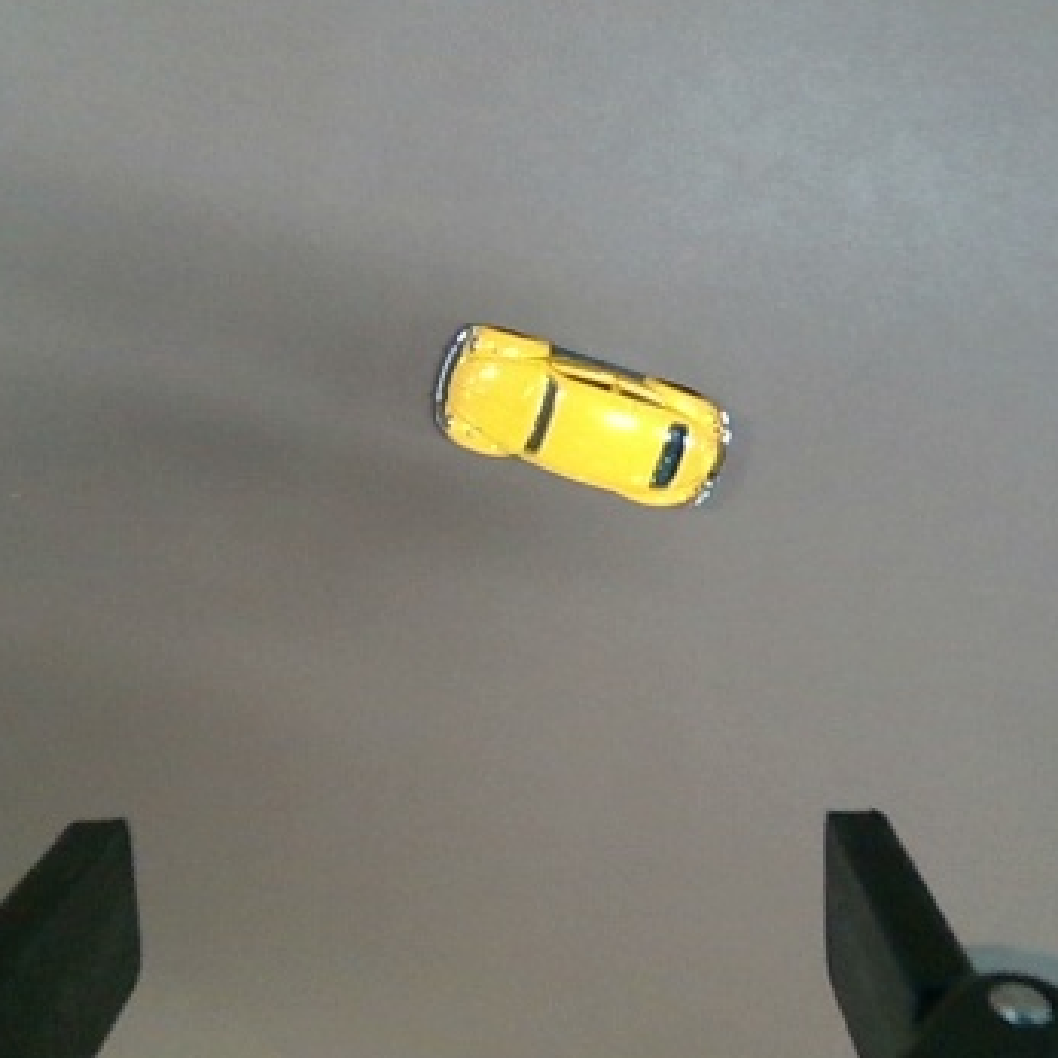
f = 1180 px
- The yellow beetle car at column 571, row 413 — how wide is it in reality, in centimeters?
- approx. 4.5 centimeters
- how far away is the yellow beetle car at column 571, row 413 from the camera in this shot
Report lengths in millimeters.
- approx. 427 millimeters
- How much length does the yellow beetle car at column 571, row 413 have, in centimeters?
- approx. 11.0 centimeters
